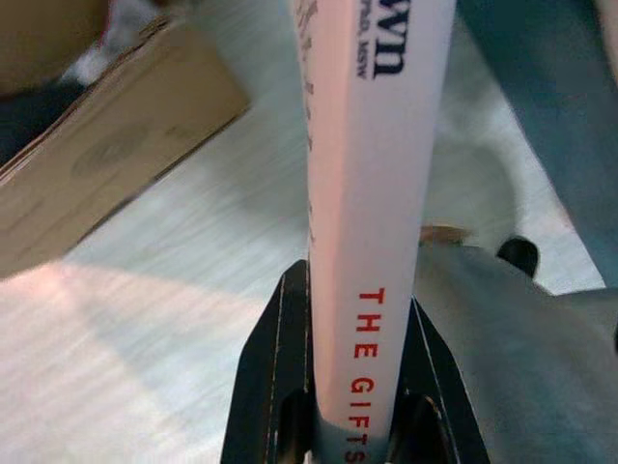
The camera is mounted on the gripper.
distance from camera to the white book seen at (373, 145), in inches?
2.1 in
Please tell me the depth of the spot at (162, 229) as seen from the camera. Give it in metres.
0.601 m
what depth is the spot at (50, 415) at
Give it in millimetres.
643 mm
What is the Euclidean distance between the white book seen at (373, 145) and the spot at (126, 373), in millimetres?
700 mm
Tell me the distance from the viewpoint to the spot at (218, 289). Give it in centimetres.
61.3 cm
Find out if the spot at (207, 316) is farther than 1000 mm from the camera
no
